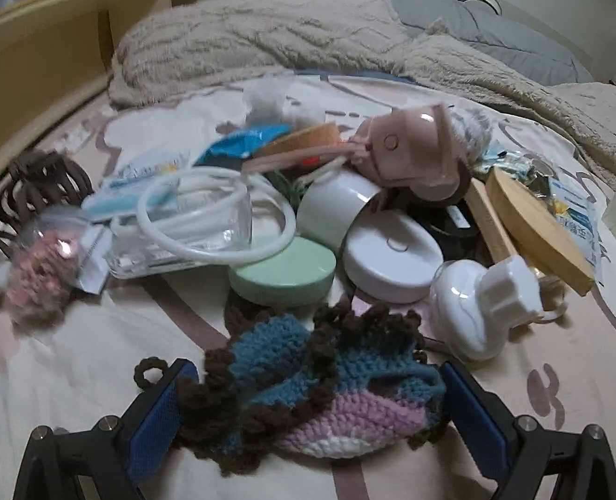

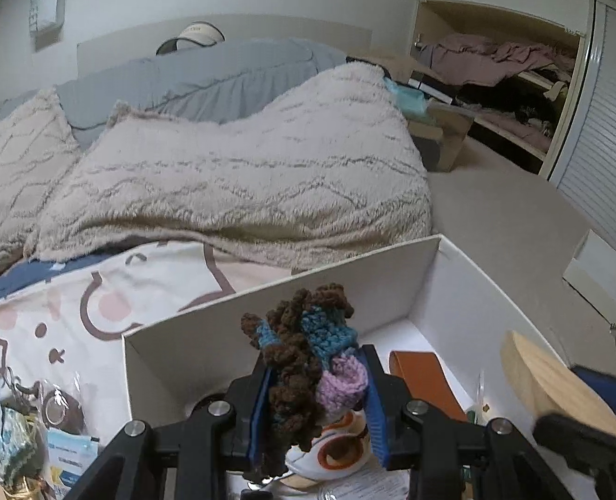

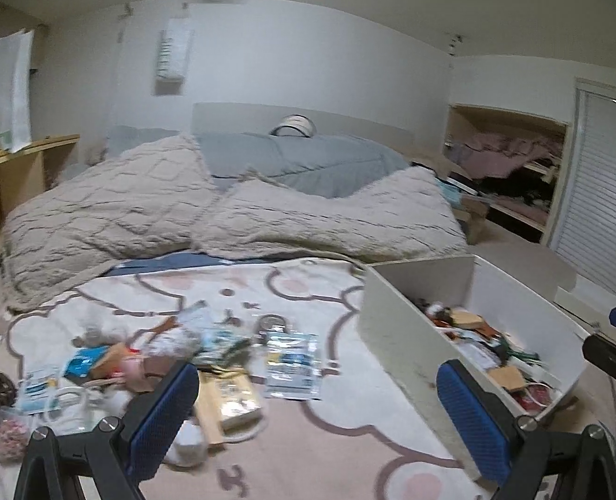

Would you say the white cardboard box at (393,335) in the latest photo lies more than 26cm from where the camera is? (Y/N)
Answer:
Y
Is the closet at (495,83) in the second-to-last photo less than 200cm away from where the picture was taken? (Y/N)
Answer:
Y
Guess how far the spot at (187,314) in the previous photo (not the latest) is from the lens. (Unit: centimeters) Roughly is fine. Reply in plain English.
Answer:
From the lens, the spot at (187,314) in the previous photo (not the latest) is about 16cm away.
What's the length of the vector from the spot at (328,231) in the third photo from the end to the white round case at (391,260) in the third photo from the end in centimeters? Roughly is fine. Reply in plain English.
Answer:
The 3D distance between the spot at (328,231) in the third photo from the end and the white round case at (391,260) in the third photo from the end comes to 3cm.
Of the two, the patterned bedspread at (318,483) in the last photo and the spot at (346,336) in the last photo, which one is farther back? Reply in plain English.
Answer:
Measured from the camera, the farther of the patterned bedspread at (318,483) in the last photo and the spot at (346,336) in the last photo is the spot at (346,336) in the last photo.
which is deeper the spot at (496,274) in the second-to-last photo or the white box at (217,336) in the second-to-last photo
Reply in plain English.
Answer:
Comparing the spot at (496,274) in the second-to-last photo with the white box at (217,336) in the second-to-last photo, the object at greater depth is the spot at (496,274) in the second-to-last photo.
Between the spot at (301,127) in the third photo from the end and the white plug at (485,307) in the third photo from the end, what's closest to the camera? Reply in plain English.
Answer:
Comparing the spot at (301,127) in the third photo from the end with the white plug at (485,307) in the third photo from the end, the nearer to the camera is the white plug at (485,307) in the third photo from the end.
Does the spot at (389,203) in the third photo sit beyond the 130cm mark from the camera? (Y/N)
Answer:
N
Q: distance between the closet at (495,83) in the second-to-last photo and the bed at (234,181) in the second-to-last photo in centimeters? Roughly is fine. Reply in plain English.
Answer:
The estimated distance from the bed at (234,181) in the second-to-last photo to the closet at (495,83) in the second-to-last photo is 101cm.
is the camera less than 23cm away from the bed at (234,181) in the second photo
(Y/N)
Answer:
N
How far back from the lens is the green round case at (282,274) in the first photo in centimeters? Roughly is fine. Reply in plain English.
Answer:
Relative to the camera, the green round case at (282,274) in the first photo sits at a depth of 12cm.
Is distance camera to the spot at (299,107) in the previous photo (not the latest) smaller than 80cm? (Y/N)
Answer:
Y
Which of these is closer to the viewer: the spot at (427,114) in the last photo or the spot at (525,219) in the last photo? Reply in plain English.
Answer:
Between the spot at (427,114) in the last photo and the spot at (525,219) in the last photo, the lens is nearest to the spot at (525,219) in the last photo.
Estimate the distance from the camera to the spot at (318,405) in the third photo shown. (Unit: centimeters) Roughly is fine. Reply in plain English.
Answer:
The z-distance from the camera to the spot at (318,405) in the third photo shown is 30cm.
